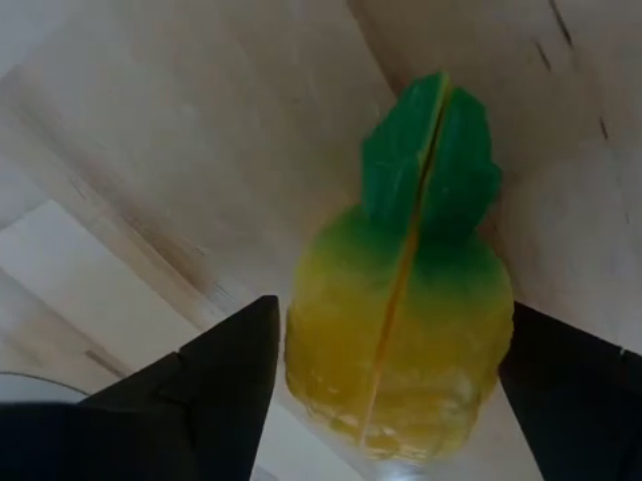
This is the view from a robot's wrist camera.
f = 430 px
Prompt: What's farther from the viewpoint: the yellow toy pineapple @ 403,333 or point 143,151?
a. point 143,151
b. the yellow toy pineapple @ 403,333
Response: a.

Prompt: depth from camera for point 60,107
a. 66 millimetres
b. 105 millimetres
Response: b.

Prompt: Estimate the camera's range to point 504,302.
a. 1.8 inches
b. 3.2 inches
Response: b.

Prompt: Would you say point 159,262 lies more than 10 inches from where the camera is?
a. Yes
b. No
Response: b.

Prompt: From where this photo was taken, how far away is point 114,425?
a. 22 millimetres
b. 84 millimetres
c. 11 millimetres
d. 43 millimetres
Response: d.

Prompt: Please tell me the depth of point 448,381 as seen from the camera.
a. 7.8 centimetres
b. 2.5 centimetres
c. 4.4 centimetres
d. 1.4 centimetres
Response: a.

